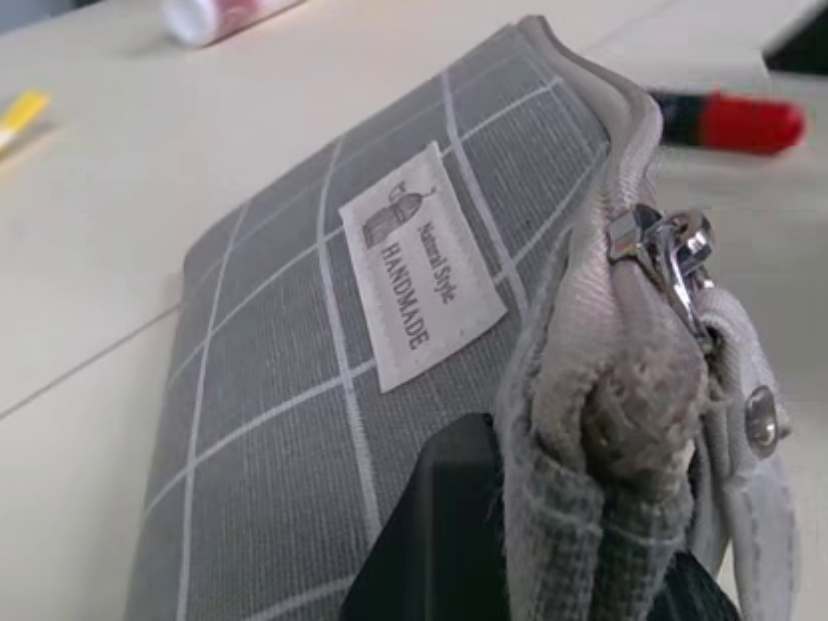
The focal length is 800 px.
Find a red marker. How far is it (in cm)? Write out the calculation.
Location: (715, 120)
Edges: (722, 148), (728, 96)
Size in the image = √((728 − 722)² + (148 − 96)²) = 52 px
Physical size ≈ 1.8 cm
Distance from the camera = focal length × physical size ÷ size in the image = 800 × 1.8 ÷ 52 = 27.7 cm
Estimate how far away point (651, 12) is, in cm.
44.2
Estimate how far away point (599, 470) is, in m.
0.059
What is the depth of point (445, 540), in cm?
6.6
